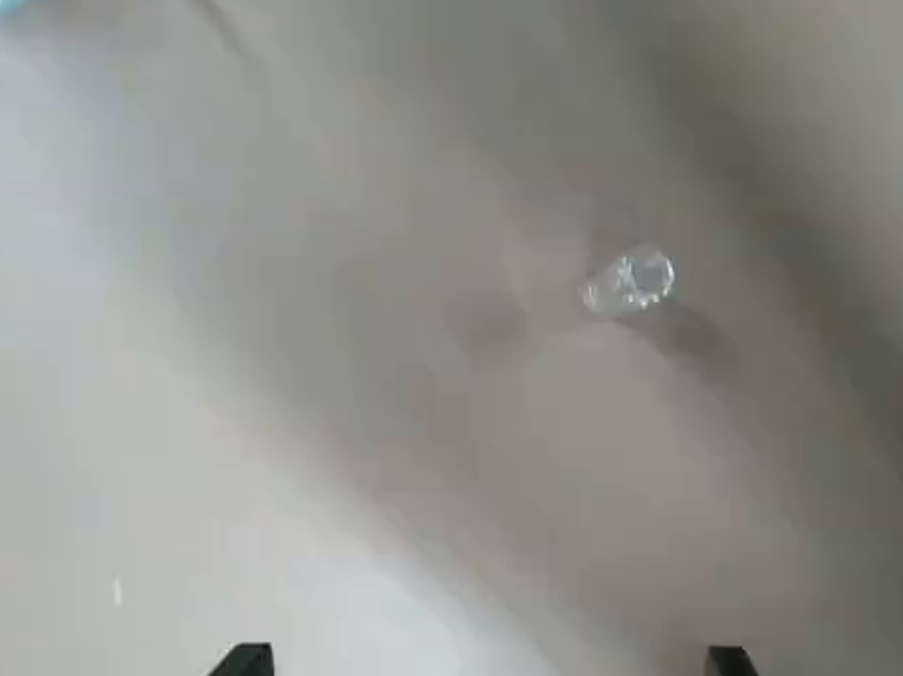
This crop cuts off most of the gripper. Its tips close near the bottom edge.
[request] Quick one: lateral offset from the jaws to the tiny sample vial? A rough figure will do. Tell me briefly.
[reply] About 6 centimeters right, I think.
